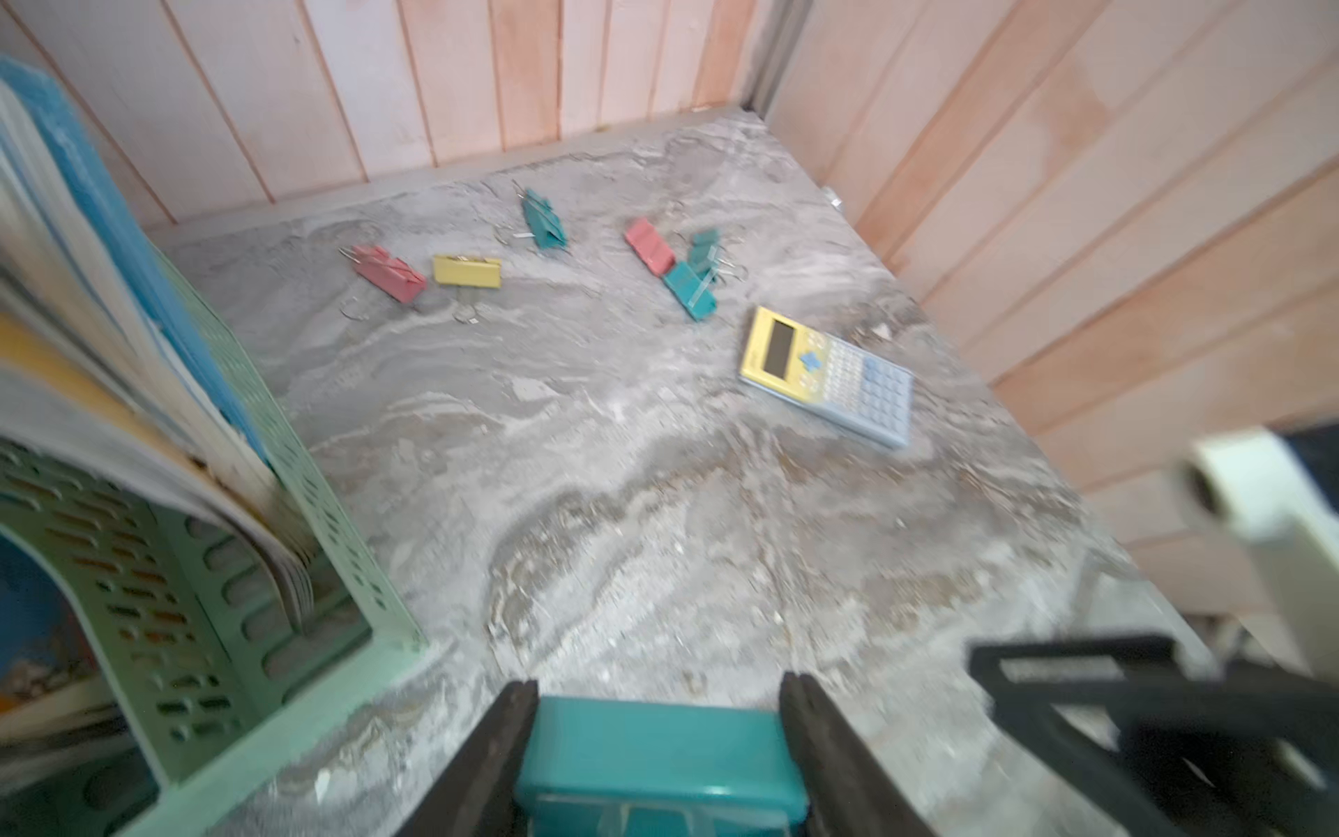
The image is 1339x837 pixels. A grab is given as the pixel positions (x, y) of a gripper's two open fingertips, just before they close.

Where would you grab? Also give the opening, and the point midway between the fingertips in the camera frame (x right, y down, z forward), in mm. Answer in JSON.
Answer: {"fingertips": [[410, 273], [523, 276]], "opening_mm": 88, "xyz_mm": [-157, -120, 390]}

